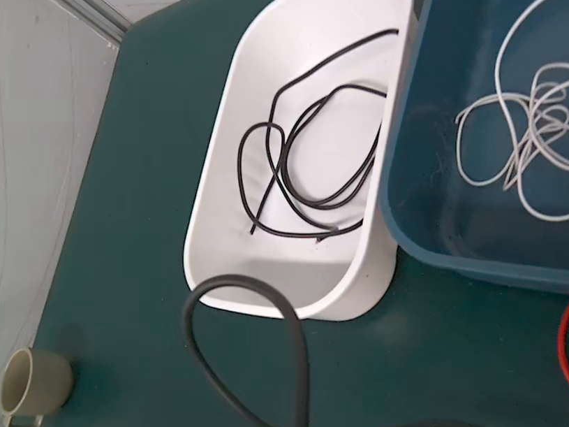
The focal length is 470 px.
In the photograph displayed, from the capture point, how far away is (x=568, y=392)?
0.778ft

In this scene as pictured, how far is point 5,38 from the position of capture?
0.65 m

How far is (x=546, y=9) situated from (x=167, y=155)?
0.40 m

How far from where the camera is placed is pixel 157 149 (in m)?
0.58

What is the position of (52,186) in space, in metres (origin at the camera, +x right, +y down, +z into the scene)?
(-0.325, -0.033, 0.673)

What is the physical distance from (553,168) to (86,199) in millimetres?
565

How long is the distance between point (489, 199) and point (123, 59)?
595 millimetres

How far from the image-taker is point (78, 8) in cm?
71.6

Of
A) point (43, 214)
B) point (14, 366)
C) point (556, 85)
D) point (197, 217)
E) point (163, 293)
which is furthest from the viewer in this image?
point (43, 214)

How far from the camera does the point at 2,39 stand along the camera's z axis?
0.64 meters

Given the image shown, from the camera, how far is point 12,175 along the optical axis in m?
0.64

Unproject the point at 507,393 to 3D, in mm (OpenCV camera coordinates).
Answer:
(126, 95, 255)

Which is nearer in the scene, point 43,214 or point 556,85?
point 556,85

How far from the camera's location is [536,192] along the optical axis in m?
0.28

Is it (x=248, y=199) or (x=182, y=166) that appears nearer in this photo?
(x=248, y=199)

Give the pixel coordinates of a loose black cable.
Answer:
(299, 376)

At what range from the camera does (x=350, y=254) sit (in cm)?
35.1

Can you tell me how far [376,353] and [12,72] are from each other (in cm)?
60.1
